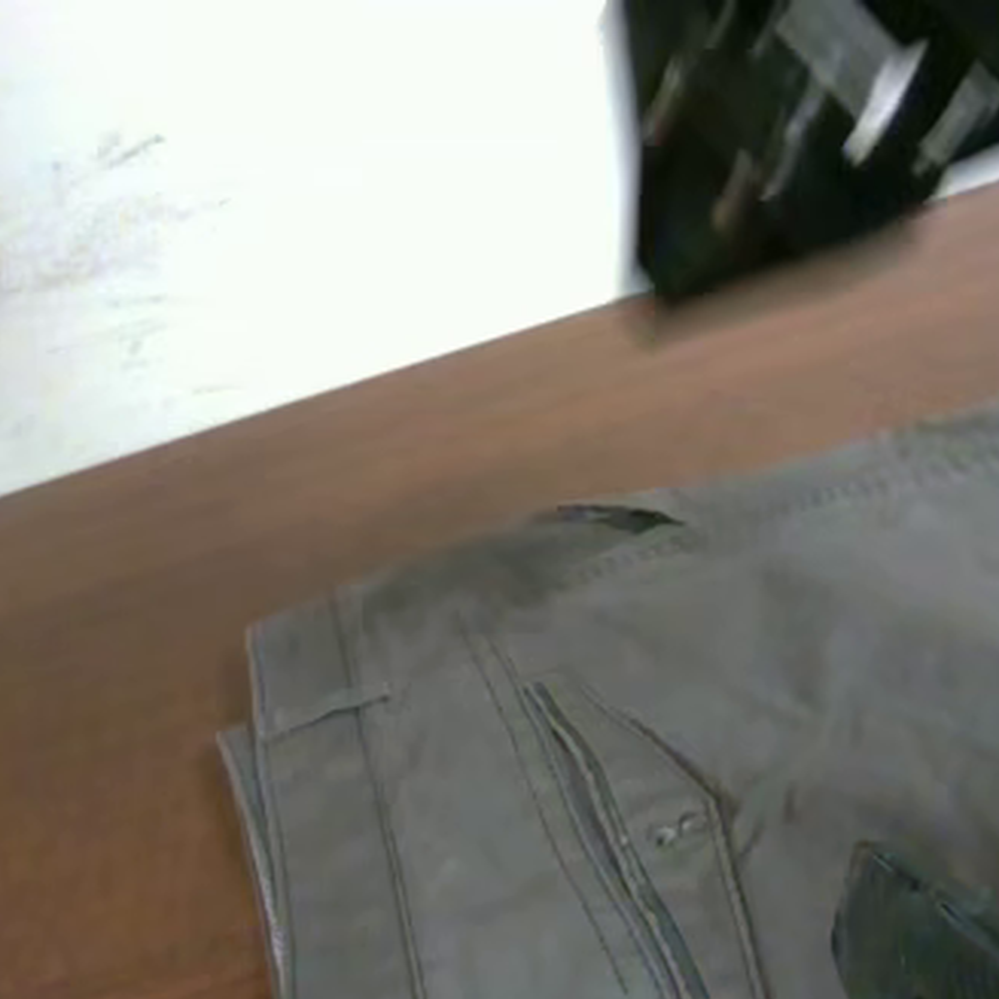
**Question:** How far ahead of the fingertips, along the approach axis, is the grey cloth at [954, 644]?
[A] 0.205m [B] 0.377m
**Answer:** A

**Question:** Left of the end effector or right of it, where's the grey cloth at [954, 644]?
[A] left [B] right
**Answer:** B

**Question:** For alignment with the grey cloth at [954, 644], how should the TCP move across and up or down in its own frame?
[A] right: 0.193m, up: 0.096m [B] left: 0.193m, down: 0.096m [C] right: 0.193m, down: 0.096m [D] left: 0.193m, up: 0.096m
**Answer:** C

